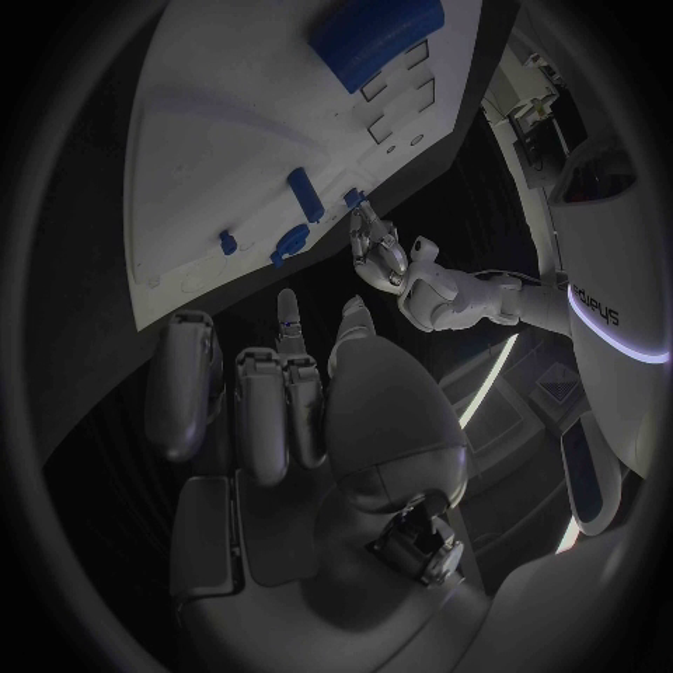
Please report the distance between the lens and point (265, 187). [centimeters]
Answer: Approximately 13.9 cm
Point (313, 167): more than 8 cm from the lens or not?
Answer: Yes
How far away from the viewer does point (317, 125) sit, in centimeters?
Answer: Approximately 12.4 cm
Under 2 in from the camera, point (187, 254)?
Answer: No
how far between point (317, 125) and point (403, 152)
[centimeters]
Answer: Approximately 20.6 cm
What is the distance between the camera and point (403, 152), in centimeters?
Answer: Approximately 24.5 cm
